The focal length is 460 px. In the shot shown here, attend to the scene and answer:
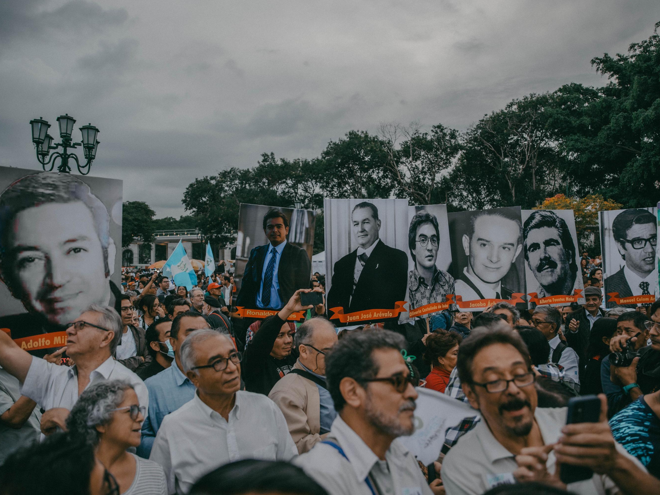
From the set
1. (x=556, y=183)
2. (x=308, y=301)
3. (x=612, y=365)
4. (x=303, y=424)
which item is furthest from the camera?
(x=556, y=183)

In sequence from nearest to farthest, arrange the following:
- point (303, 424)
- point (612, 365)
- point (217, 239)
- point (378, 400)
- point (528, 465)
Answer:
1. point (528, 465)
2. point (378, 400)
3. point (303, 424)
4. point (612, 365)
5. point (217, 239)

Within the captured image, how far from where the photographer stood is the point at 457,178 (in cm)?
3755

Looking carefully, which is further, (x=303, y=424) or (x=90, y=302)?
(x=90, y=302)

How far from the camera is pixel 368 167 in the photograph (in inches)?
1468

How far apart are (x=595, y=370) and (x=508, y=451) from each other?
3.13m

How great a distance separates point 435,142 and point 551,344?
3252 cm

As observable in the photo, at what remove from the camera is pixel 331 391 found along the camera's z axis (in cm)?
204

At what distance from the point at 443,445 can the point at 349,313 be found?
323 centimetres

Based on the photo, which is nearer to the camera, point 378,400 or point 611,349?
point 378,400

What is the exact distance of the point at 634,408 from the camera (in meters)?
2.26

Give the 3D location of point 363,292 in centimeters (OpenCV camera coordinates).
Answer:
(44, 59, 600)

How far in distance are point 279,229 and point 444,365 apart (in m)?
2.91

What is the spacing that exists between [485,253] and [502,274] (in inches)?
17.6

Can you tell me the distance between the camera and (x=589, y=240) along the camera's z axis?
30.3 m

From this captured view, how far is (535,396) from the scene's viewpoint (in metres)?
1.96

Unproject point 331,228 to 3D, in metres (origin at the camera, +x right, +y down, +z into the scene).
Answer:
(0.03, -0.26, 6.19)

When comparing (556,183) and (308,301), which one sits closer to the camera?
(308,301)

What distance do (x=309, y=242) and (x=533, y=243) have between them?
4.28m

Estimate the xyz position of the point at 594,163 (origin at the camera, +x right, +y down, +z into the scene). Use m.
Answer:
(15.70, -4.99, 27.21)

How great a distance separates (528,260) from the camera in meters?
7.92

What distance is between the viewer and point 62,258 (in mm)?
3650

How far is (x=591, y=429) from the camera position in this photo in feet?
4.70
